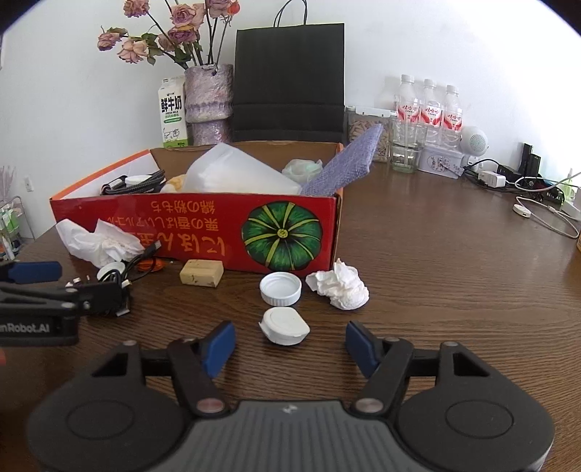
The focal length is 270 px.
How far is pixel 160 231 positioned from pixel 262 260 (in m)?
0.09

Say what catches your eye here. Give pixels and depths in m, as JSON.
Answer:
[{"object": "squashed white cap", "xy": [284, 325], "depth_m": 0.161}, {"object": "white bottle cap", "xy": [280, 289], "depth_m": 0.196}, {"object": "bench", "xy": [417, 254], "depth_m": 0.250}, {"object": "small tissue wad", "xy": [340, 284], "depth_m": 0.186}]

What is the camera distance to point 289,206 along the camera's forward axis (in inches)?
7.09

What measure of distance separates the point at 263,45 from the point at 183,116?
0.911 ft

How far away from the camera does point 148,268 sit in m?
0.22

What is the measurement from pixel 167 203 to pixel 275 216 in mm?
88

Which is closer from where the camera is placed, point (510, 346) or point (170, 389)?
point (170, 389)

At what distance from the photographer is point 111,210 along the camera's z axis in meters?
0.21

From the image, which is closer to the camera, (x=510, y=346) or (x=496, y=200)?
(x=510, y=346)

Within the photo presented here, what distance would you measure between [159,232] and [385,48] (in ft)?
2.22

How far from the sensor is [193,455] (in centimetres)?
3.8

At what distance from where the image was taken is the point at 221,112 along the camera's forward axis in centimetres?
56.4

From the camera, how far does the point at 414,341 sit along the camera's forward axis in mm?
161

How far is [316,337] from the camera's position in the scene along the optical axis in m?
0.17

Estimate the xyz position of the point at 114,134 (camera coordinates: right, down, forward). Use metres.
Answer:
(-0.624, -0.453, 0.725)

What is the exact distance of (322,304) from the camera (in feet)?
0.64

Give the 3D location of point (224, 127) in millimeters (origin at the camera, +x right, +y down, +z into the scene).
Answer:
(-167, -338, 608)

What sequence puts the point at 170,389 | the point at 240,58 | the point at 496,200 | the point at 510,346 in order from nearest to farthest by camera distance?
the point at 170,389
the point at 510,346
the point at 496,200
the point at 240,58
